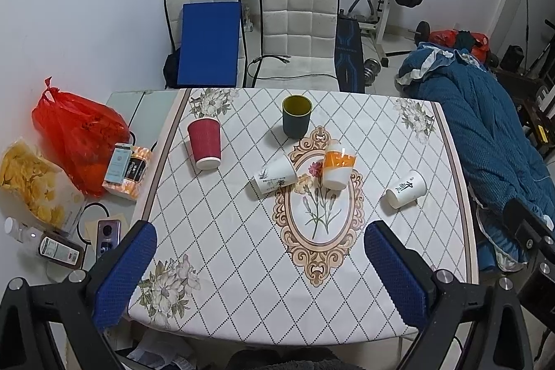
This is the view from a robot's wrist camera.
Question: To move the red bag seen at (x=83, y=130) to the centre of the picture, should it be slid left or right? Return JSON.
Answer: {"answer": "right"}

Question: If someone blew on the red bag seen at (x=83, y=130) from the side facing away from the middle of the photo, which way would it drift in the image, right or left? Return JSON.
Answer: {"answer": "right"}

